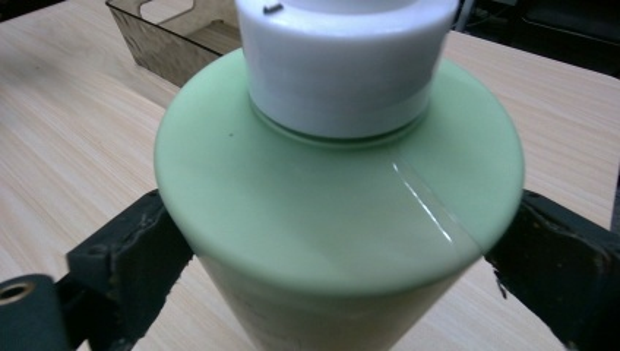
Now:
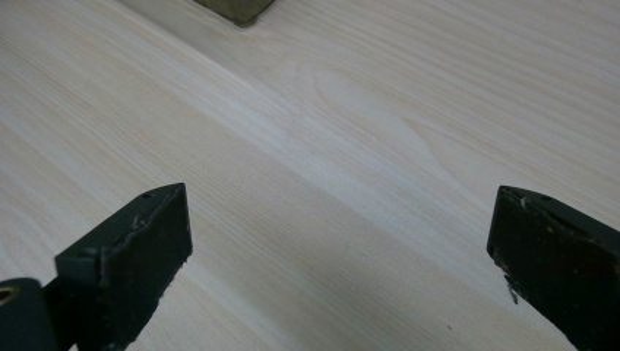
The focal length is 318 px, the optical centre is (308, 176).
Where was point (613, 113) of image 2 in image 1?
hidden
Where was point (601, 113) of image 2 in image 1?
hidden
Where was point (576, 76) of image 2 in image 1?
[528, 186]
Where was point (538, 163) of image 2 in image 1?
hidden
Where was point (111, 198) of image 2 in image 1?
hidden
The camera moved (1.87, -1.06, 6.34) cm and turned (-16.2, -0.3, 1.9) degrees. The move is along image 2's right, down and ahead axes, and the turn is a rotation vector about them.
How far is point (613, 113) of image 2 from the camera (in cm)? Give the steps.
Match in image 1: hidden, so can't triangulate
Depth by eye ≈ 20.3 cm
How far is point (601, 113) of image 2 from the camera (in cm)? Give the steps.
Match in image 1: hidden, so can't triangulate
Depth by eye ≈ 20.3 cm
